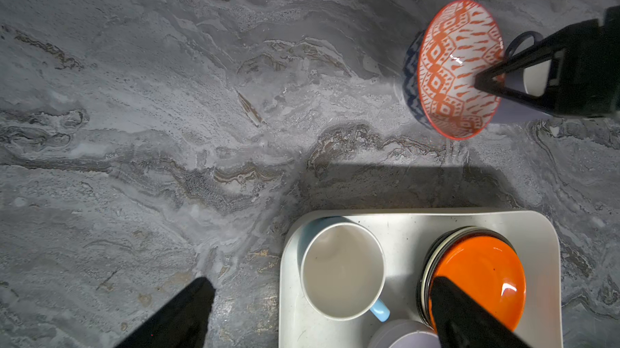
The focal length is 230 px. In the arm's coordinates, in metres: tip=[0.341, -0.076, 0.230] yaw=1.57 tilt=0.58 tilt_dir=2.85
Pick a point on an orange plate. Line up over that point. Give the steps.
Orange plate: at (482, 265)
Where the gripper would land: (290, 216)
Error right in the picture ≈ 0.266 m
Error up in the picture ≈ -0.069 m
Picture right, in the arm's axes = (cos(yaw), sin(yaw)) = (cos(1.57), sin(1.57)) = (0.001, 1.000)
Picture up, in the arm's axes = (-sin(yaw), cos(yaw)) = (-1.000, 0.001)
Move = error right × picture right + error up × picture up = 0.266 × (0.001, 1.000) + (-0.069) × (-1.000, 0.001) = (0.069, 0.266) m
Goal = tip + move = (0.341, -0.076) + (0.069, 0.266) = (0.410, 0.190) m
Length of the move = √(0.069² + 0.266²) = 0.275 m
Lined up before moving (within 0.02 m)? 0.275 ≥ 0.02, so no
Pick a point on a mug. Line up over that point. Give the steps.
Mug: at (340, 258)
Where the gripper would land: (290, 216)
Error right in the picture ≈ 0.064 m
Error up in the picture ≈ -0.049 m
Picture right, in the arm's axes = (cos(yaw), sin(yaw)) = (cos(1.57), sin(1.57)) = (0.001, 1.000)
Picture up, in the arm's axes = (-sin(yaw), cos(yaw)) = (-1.000, 0.001)
Move = error right × picture right + error up × picture up = 0.064 × (0.001, 1.000) + (-0.049) × (-1.000, 0.001) = (0.049, 0.064) m
Goal = tip + move = (0.341, -0.076) + (0.049, 0.064) = (0.390, -0.012) m
Length of the move = √(0.049² + 0.064²) = 0.081 m
Lined up before moving (within 0.02 m)? 0.081 ≥ 0.02, so no
